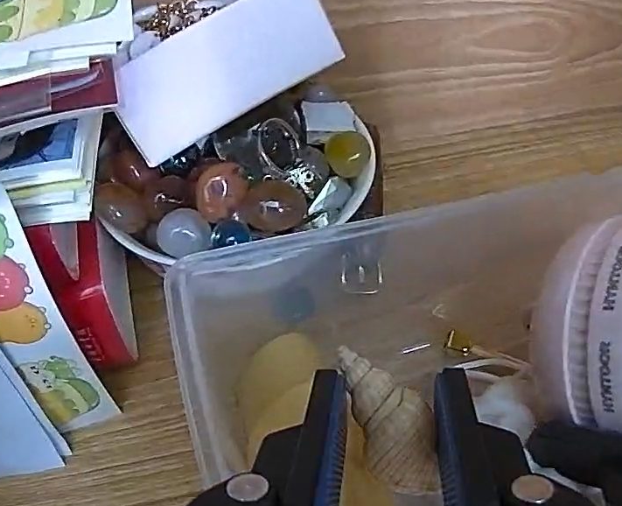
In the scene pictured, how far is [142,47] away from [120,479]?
0.142 m

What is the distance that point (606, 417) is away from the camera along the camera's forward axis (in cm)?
10.0

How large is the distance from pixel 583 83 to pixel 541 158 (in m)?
0.068

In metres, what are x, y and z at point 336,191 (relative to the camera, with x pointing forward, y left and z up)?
(0.184, -0.009, 0.021)

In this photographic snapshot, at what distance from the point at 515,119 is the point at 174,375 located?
0.243 m

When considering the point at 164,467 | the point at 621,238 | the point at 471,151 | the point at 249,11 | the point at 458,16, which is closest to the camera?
the point at 621,238

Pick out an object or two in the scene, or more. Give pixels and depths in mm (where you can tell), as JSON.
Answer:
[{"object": "spiral seashell", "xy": [388, 430], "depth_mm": 118}, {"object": "clear bin", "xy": [254, 262]}]

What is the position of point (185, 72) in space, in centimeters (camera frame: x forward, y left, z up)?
(15.3, 3.9, 5.4)

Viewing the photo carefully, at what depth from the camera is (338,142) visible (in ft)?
0.657

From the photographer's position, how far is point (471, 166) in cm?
28.2

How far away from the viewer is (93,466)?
173 mm

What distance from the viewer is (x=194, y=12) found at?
155mm

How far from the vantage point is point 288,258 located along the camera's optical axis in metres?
0.146

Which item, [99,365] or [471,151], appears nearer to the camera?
[99,365]

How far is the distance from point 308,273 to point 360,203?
45 millimetres

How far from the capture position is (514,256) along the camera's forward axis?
176 millimetres

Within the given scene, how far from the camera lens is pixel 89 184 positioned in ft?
0.435

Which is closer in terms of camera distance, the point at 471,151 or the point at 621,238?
the point at 621,238
